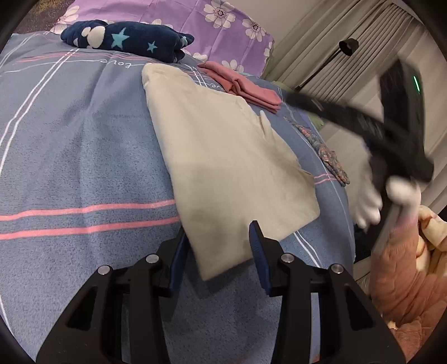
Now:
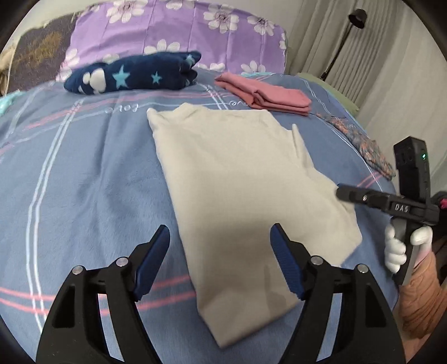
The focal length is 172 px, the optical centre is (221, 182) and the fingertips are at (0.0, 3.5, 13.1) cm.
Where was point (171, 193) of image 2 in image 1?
[158, 131]
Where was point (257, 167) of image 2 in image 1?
[231, 132]
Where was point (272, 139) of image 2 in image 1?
[245, 118]
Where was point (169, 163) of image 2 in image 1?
[161, 106]
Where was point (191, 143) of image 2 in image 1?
[181, 96]
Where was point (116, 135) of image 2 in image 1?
[109, 80]
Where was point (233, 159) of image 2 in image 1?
[211, 120]
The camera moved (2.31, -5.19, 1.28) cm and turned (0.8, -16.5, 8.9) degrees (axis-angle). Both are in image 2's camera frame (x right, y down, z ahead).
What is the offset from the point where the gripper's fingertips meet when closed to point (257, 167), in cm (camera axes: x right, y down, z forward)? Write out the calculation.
Match in image 1: (231, 132)
Lens distortion: small
With the camera's turn undone = (231, 132) rotated by (-0.8, 16.5, -8.9) degrees = (274, 127)
Disparity in y = 127 − 167 = -40 px
Pixels from centre = 127 − 182 = -55 px
Depth = (focal length × move down − pixels from centre × move ahead) / disparity = (172 × (-5.19) − (-55) × 1.28) / (-40) = (-892.68 − (-70.4)) / (-40) = -822.28 / (-40) = 20.6 cm
Right of the camera = (x − centre x) × depth / focal length = (257 − 221) × 20.6 / 172 = 4.3 cm
Down from the camera = (y − centre y) × depth / focal length = (167 − 182) × 20.6 / 172 = -1.8 cm
From the fingertips = (right, down, depth) − fingertips = (4.3, -1.8, 20.6) − (0.0, 3.5, 13.1) = (4.3, -5.3, 7.5) cm
Between the fingers? no
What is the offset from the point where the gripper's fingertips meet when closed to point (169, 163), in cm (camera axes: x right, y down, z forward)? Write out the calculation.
Match in image 1: (161, 106)
Lens distortion: too large to triangulate
Estimated depth ≈ 16.1 cm
Right of the camera ≈ -5.0 cm
Down from the camera ≈ -1.9 cm
From the fingertips = (right, down, depth) − fingertips = (-5.0, -1.9, 16.1) − (0.0, 3.5, 13.1) = (-5.0, -5.4, 3.0) cm
Between the fingers? no
